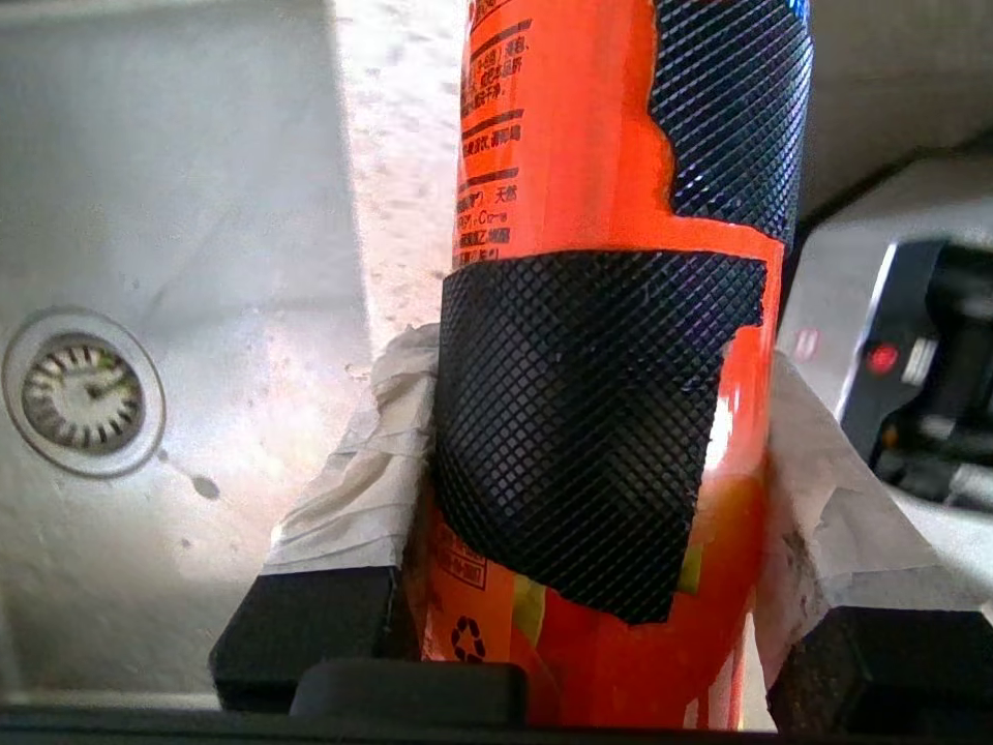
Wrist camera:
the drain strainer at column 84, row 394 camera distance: 44 cm
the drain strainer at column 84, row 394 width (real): 11 cm
